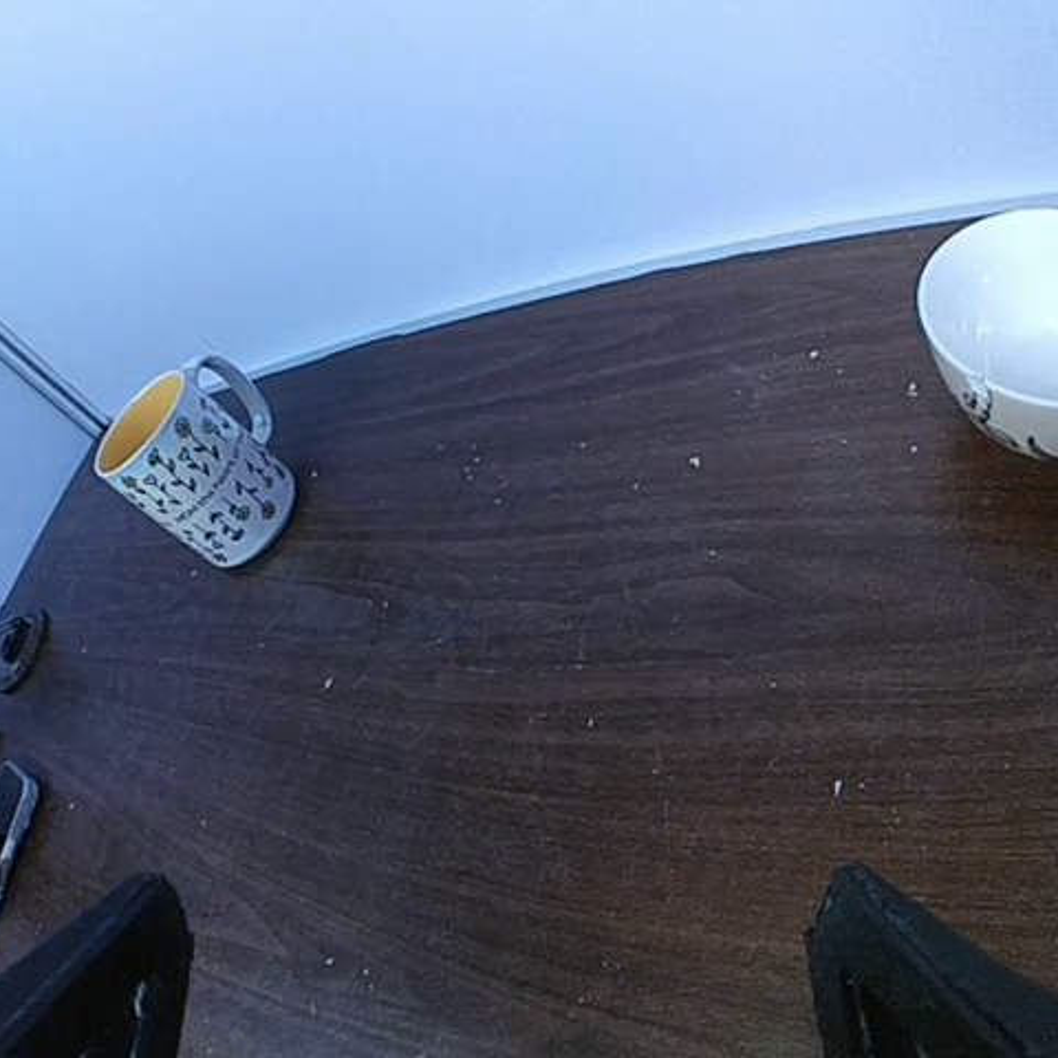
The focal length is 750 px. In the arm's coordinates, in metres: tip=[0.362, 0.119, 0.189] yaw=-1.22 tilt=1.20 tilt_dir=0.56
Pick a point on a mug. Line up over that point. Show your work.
Mug: pixel (199, 472)
Going straight down, the gripper lands at: (755, 994)
Gap right in the image ≈ -0.256 m
Gap up in the image ≈ 0.302 m
Image right, in the arm's axes = (cos(yaw), sin(yaw)) = (cos(-1.22), sin(-1.22)) = (0.344, -0.939)
Image up, in the arm's axes = (-sin(yaw), cos(yaw)) = (0.939, 0.344)
Move = gap right × image right + gap up × image up = -0.256 × (0.344, -0.939) + 0.302 × (0.939, 0.344) = (0.196, 0.344) m
Goal = tip + move = (0.362, 0.119) + (0.196, 0.344) = (0.558, 0.463) m
Distance to move = √(0.196² + 0.344²) = 0.396 m
Lined up to begin with (within 0.02 m)? 0.396 ≥ 0.02, so no
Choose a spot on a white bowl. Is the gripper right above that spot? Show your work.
White bowl: pixel (1045, 307)
Going straight down, the gripper lands at: (755, 994)
Gap right in the image ≈ 0.205 m
Gap up in the image ≈ 0.223 m
Image right, in the arm's axes = (cos(yaw), sin(yaw)) = (cos(-1.22), sin(-1.22)) = (0.344, -0.939)
Image up, in the arm's axes = (-sin(yaw), cos(yaw)) = (0.939, 0.344)
Move = gap right × image right + gap up × image up = 0.205 × (0.344, -0.939) + 0.223 × (0.939, 0.344) = (0.280, -0.116) m
Goal = tip + move = (0.362, 0.119) + (0.280, -0.116) = (0.642, 0.003) m
Distance to move = √(0.280² + (-0.116)²) = 0.303 m
Lined up (within 0.02 m)? 0.303 ≥ 0.02, so no
